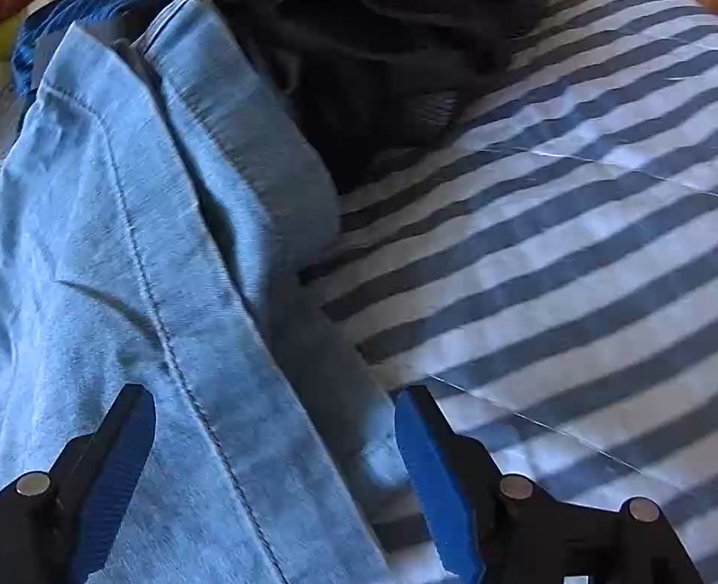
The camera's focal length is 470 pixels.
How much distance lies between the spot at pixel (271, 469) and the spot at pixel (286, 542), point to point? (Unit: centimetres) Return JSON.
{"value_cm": 2.3}
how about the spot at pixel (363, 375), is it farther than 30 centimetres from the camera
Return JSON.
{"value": false}
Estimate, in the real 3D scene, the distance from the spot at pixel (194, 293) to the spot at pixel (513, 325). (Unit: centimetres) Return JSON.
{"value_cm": 10.3}
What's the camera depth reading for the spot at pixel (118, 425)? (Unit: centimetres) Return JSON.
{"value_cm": 8.8}
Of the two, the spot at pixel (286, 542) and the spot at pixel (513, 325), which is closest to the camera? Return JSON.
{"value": "spot at pixel (286, 542)"}
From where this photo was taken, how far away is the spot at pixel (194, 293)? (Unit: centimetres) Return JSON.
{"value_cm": 14.1}
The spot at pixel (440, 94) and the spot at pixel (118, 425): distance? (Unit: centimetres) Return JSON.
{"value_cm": 17.2}
